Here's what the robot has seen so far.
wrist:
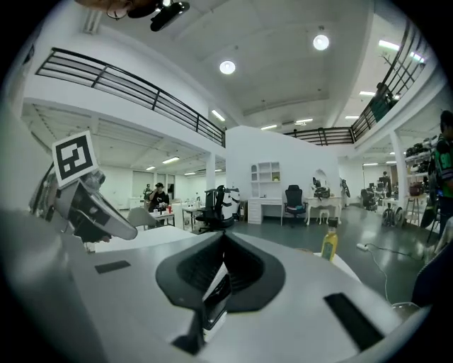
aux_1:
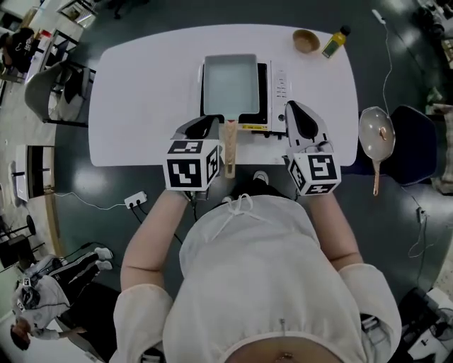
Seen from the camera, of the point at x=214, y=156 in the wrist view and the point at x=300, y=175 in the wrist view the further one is the point at x=214, y=156 in the wrist view.
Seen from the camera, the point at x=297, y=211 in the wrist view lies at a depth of 2.5 m.
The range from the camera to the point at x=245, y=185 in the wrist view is 3.7 m.
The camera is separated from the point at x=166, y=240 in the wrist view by 0.6 m.
